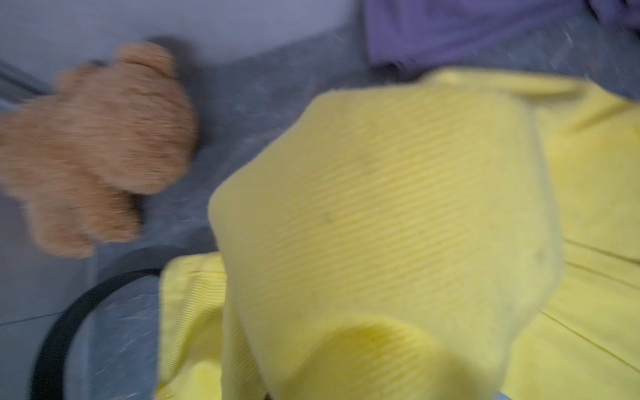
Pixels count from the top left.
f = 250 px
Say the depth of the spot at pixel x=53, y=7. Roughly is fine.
Around 27cm
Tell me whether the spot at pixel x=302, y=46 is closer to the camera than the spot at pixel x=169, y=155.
No
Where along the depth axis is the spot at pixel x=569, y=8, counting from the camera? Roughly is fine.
Around 26cm
